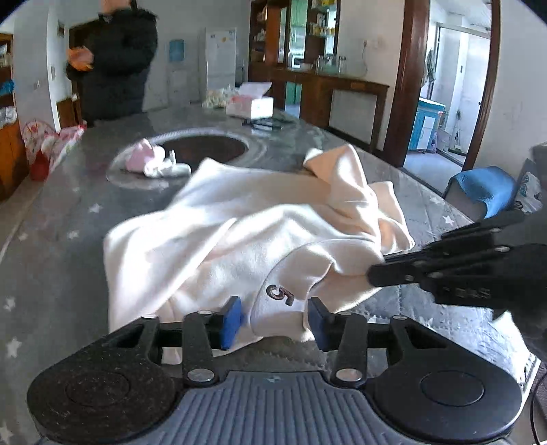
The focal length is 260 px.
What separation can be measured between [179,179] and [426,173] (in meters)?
2.572

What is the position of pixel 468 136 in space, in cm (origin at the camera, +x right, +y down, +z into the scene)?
(289.9, -156.2, 277.0)

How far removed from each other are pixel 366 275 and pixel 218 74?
13.492 ft

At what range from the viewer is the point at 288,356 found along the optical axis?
16.3 centimetres

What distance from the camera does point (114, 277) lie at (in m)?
0.166

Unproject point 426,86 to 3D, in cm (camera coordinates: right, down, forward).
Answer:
(207.1, -211.9, 257.5)

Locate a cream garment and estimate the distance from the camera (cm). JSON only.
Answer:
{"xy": [239, 233], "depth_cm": 21.0}

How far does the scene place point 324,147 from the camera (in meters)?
0.493

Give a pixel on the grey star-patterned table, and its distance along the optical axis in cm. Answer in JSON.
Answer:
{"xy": [61, 219], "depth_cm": 27.2}

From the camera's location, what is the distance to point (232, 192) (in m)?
0.303

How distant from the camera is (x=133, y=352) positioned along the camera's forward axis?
6.4 centimetres

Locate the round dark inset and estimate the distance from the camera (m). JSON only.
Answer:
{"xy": [205, 147], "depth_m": 0.475}

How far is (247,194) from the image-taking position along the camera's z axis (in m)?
0.296

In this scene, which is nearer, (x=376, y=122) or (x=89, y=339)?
(x=89, y=339)

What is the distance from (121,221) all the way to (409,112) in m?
2.356

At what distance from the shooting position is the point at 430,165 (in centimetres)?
241.8

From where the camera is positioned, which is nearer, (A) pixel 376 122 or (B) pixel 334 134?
(A) pixel 376 122

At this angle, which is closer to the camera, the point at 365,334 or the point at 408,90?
the point at 365,334

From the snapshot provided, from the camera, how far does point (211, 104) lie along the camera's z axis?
31.65 inches

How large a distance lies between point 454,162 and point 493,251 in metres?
3.618
